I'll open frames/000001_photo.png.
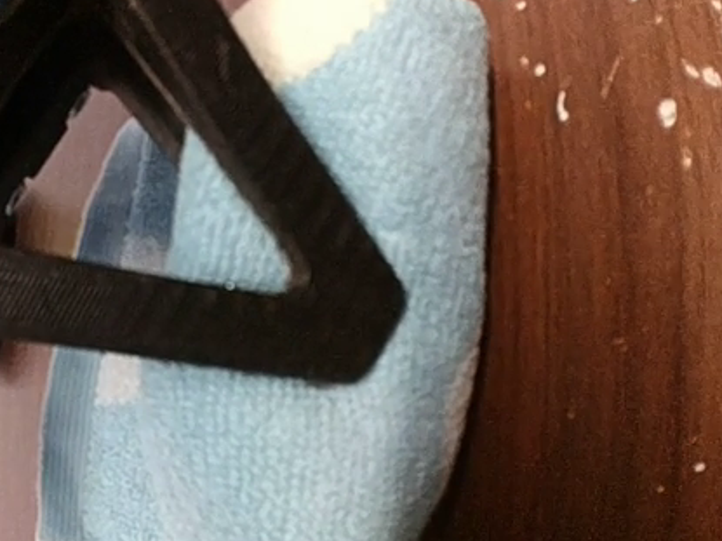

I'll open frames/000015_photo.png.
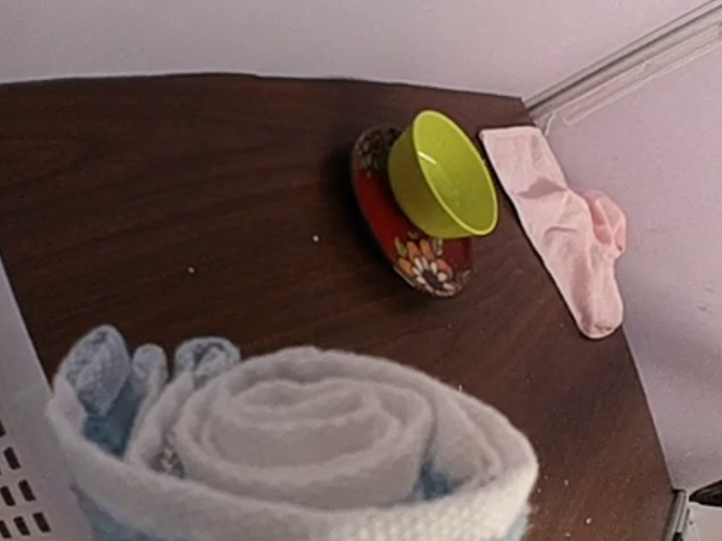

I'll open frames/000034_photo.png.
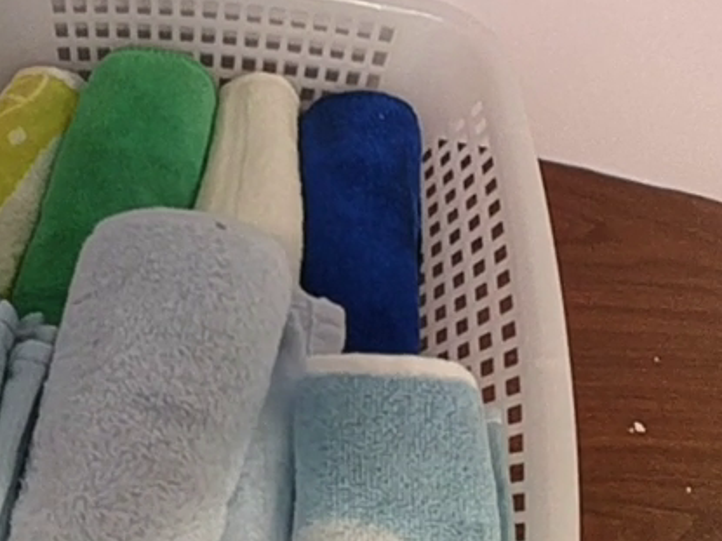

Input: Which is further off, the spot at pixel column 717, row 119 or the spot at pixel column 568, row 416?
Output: The spot at pixel column 717, row 119 is the more distant one.
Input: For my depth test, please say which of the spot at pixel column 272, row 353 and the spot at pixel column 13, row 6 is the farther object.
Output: Probably the spot at pixel column 13, row 6.
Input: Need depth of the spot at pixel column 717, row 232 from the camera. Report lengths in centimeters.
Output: I'd estimate 40.2 cm.
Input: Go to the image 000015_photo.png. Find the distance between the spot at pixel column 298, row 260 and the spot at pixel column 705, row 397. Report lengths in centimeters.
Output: About 81.7 cm apart.
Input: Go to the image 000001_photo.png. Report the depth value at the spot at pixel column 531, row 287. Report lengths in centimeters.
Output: About 9.2 cm from the camera.
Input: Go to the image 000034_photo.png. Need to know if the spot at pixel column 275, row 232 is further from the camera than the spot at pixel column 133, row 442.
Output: yes
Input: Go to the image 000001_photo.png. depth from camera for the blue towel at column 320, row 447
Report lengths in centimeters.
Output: Somewhere near 7.0 cm.
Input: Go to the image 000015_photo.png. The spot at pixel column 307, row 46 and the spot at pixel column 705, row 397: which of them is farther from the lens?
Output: I think the spot at pixel column 705, row 397.
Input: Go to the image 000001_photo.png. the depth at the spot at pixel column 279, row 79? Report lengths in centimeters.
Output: Around 7.1 cm.
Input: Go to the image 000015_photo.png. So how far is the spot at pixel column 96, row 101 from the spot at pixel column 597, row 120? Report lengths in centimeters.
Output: Close to 81.4 cm.
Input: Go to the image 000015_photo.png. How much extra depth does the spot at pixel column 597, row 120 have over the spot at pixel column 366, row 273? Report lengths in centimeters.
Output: 46.0 cm more distance.
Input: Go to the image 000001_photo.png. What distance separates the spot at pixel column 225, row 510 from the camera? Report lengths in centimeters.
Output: Somewhere near 6.8 cm.
